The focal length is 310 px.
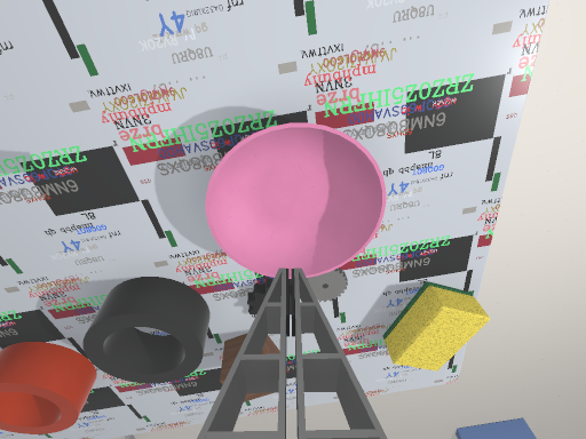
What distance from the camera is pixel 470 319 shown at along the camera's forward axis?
334 millimetres

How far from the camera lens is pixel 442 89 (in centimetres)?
24.1

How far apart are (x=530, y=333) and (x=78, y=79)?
7.905ft

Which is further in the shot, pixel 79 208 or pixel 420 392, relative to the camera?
pixel 420 392

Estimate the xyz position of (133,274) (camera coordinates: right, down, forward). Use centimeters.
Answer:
(-16.1, 5.6, 31.7)

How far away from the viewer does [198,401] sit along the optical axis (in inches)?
17.85

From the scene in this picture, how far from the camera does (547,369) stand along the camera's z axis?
2119 millimetres

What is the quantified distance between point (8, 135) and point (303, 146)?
0.729 ft

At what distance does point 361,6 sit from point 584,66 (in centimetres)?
132.3

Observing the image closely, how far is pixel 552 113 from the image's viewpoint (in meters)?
1.14

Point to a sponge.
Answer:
[434,326]

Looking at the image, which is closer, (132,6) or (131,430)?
(132,6)

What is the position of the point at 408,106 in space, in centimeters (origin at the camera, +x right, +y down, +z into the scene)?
(9.0, -8.8, 24.6)

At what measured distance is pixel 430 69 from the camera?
0.23m

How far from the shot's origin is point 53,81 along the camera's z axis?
21.8cm

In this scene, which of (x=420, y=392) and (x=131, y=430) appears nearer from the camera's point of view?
(x=131, y=430)

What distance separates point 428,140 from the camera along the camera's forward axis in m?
0.26

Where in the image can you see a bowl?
(295, 200)

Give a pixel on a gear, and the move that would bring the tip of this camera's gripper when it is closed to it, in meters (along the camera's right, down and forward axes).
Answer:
[329,285], offset (0.040, 0.042, 0.186)

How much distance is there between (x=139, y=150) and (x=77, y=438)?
50.3 centimetres
